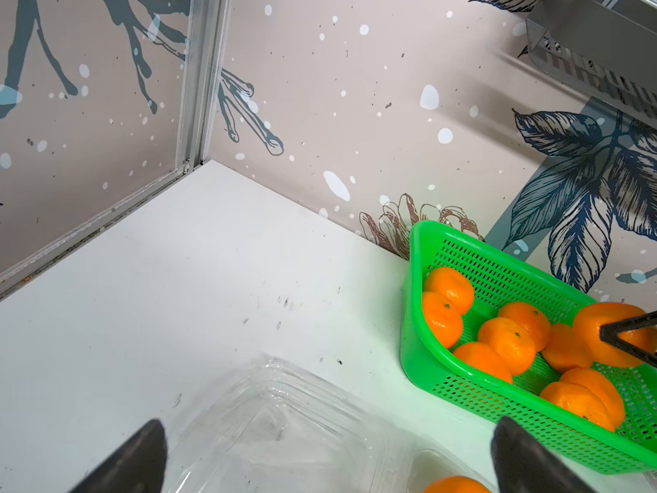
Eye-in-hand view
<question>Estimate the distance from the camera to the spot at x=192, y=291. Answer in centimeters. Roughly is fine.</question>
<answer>about 39 cm</answer>
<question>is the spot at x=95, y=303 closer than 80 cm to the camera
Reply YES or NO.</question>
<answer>YES</answer>
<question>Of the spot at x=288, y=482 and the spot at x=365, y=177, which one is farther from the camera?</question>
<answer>the spot at x=365, y=177</answer>
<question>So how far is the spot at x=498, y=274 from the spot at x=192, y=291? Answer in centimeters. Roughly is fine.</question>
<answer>about 47 cm</answer>
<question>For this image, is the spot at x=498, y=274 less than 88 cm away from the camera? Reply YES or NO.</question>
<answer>YES</answer>
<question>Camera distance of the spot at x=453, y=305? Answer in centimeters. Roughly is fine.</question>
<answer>about 45 cm</answer>
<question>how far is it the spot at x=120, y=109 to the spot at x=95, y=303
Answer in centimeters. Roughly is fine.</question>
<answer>about 25 cm</answer>
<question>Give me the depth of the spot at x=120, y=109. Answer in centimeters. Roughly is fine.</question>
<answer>about 43 cm</answer>
